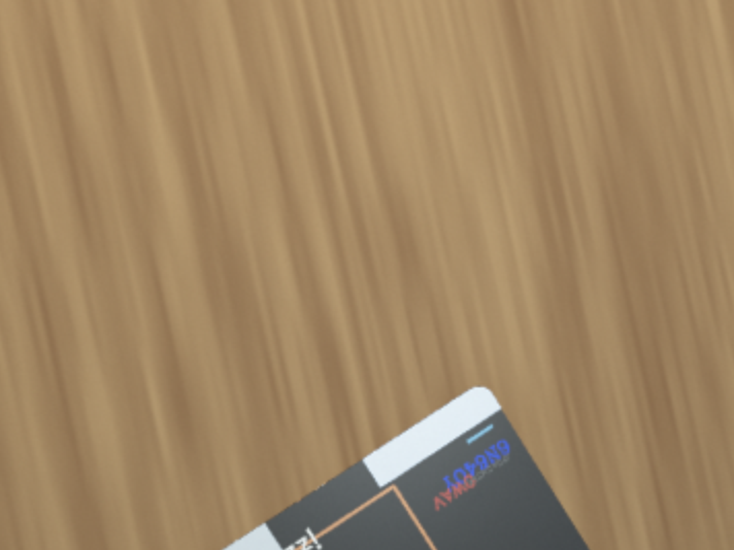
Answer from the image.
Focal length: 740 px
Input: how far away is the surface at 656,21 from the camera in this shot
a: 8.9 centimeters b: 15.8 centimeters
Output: b
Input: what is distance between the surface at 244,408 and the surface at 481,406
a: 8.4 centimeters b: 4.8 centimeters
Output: b
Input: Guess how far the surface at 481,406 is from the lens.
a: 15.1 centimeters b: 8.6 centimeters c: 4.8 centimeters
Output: a
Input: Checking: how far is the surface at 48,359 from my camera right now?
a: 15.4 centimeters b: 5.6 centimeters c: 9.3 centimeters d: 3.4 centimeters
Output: a
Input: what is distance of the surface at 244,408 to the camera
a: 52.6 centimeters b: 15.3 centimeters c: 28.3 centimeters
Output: b
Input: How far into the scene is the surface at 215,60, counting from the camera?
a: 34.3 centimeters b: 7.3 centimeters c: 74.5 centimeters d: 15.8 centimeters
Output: d
